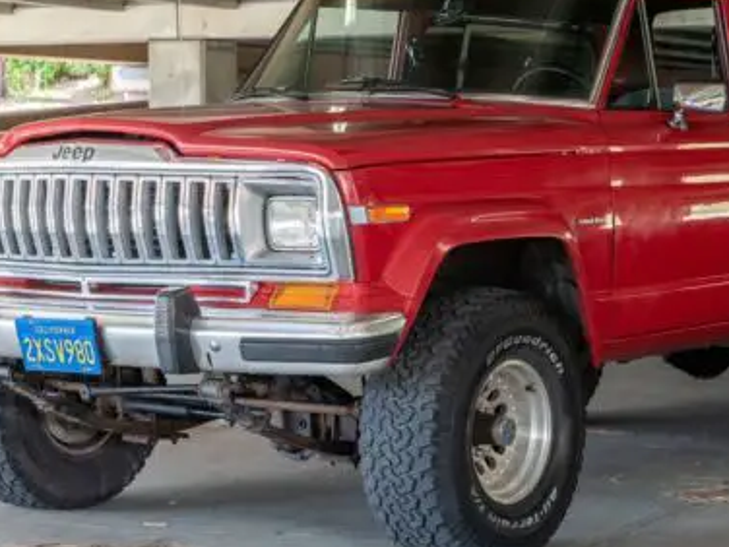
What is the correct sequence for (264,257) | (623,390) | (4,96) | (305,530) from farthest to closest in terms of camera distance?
(4,96) > (623,390) > (305,530) > (264,257)

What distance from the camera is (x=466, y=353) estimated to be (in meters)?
5.60

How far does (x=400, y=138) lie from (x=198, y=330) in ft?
2.84

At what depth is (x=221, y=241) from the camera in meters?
5.49

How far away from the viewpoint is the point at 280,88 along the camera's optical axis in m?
7.02

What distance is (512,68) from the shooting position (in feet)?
21.4

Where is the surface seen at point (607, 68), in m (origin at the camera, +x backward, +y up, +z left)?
(-6.47, 0.75, -0.89)

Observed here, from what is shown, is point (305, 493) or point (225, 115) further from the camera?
point (305, 493)

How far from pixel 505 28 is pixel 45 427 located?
227 cm

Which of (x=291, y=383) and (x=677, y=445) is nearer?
(x=291, y=383)

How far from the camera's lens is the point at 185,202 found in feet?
18.1

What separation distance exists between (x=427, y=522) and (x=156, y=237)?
1.24 meters

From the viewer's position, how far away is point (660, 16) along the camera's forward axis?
22.3ft

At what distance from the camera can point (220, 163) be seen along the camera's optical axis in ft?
17.9

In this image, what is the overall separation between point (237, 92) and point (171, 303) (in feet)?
6.47

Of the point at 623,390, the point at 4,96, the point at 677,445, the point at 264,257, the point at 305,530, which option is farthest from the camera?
the point at 4,96

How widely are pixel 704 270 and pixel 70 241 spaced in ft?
7.97

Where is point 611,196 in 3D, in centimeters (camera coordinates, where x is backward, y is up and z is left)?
(-626, 27, -87)

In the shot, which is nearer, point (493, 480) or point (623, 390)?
point (493, 480)

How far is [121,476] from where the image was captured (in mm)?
7015

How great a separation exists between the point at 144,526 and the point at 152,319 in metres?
1.31

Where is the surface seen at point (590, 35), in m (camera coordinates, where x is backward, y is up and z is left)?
(-6.54, 0.88, -0.83)

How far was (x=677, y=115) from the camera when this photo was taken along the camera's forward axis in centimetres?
662
